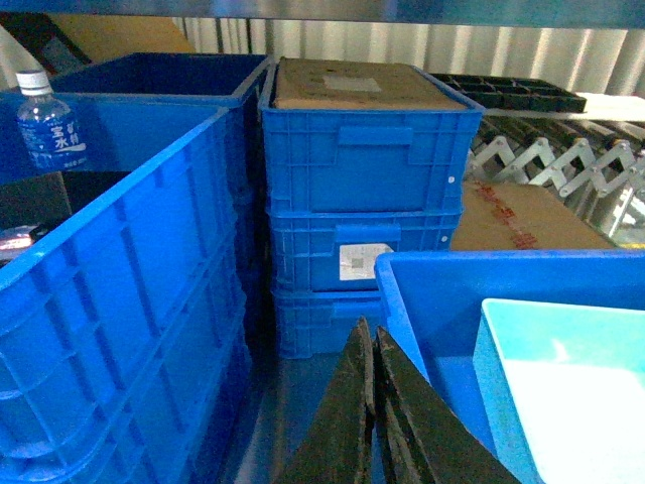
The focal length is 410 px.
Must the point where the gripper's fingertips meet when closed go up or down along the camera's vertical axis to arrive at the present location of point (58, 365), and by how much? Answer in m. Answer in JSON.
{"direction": "down", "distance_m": 0.052}

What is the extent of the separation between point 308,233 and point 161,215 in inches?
11.27

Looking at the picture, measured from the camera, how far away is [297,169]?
1.961ft

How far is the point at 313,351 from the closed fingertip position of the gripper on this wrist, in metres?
0.72

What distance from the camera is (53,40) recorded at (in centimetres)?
98.3

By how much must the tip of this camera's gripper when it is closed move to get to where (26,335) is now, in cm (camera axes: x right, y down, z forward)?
(-18.9, 2.7, 13.9)

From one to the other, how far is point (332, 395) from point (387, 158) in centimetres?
55.7

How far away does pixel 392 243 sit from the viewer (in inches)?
26.35

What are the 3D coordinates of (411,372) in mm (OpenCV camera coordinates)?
(16, 24, 82)

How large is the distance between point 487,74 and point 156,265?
155.8 cm

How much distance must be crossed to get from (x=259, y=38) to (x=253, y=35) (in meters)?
0.03

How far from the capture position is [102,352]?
0.31m

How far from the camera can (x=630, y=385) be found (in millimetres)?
541

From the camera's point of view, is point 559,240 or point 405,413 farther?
point 559,240

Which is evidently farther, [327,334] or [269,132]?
[327,334]

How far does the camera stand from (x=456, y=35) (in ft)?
4.93

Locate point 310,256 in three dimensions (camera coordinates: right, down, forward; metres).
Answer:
(-0.037, 0.008, 0.673)

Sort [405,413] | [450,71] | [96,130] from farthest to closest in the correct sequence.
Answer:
[450,71], [96,130], [405,413]

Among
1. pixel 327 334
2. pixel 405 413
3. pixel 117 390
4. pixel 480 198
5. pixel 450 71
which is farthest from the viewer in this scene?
pixel 450 71

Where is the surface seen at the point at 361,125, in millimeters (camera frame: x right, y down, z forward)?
(39, -177, 570)

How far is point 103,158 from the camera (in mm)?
635

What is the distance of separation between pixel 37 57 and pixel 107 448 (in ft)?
3.55

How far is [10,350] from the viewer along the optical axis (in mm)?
230

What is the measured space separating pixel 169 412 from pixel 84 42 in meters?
1.00

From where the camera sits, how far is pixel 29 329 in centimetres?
24.1

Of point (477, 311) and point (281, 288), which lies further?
point (281, 288)

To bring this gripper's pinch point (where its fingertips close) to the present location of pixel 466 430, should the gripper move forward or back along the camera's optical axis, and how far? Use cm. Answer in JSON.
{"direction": "back", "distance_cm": 3.1}
